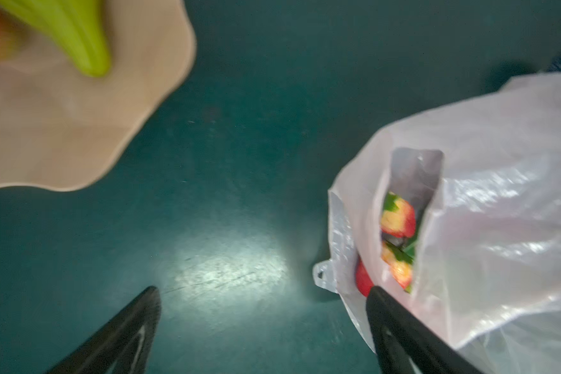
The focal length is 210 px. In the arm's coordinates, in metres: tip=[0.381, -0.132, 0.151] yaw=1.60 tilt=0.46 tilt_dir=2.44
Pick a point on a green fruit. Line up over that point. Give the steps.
Green fruit: at (86, 38)
Spot straight below the gripper: (219, 214)
Gap right in the picture ≈ -0.091 m
Gap up in the picture ≈ 0.135 m
Picture right, in the arm's axes = (cos(yaw), sin(yaw)) = (cos(1.60), sin(1.60)) = (-0.029, 1.000)
Picture up, in the arm's axes = (-sin(yaw), cos(yaw)) = (-1.000, -0.029)
Move = gap right · picture right + gap up · picture up = -0.091 · (-0.029, 1.000) + 0.135 · (-1.000, -0.029) = (-0.132, -0.095) m
Goal = tip + move = (0.381, -0.132) + (-0.132, -0.095) = (0.249, -0.227) m
Length of the move = √((-0.132)² + (-0.095)²) = 0.163 m
Lined up to begin with (within 0.02 m)? 0.163 ≥ 0.02, so no
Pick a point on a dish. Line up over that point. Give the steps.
Dish: at (92, 134)
Spot straight below the gripper: (219, 214)
Gap right in the picture ≈ -0.092 m
Gap up in the picture ≈ 0.075 m
Picture right, in the arm's axes = (cos(yaw), sin(yaw)) = (cos(1.60), sin(1.60)) = (-0.029, 1.000)
Picture up, in the arm's axes = (-sin(yaw), cos(yaw)) = (-1.000, -0.029)
Move = gap right · picture right + gap up · picture up = -0.092 · (-0.029, 1.000) + 0.075 · (-1.000, -0.029) = (-0.072, -0.094) m
Goal = tip + move = (0.381, -0.132) + (-0.072, -0.094) = (0.309, -0.226) m
Length of the move = √((-0.072)² + (-0.094)²) = 0.118 m
Lined up to begin with (within 0.02 m)? 0.118 ≥ 0.02, so no
